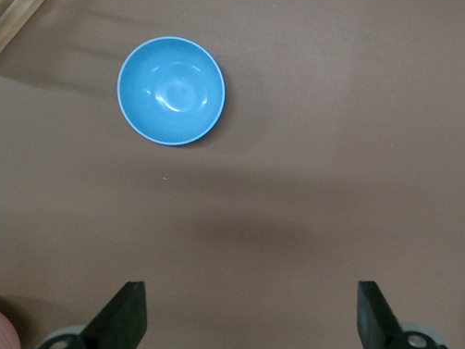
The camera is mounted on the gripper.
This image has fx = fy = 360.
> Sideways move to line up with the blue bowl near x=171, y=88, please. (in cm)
left by 13.1
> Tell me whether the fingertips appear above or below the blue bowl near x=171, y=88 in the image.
Below.
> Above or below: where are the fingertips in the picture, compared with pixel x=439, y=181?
Below.
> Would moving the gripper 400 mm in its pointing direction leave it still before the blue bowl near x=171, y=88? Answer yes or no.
No.
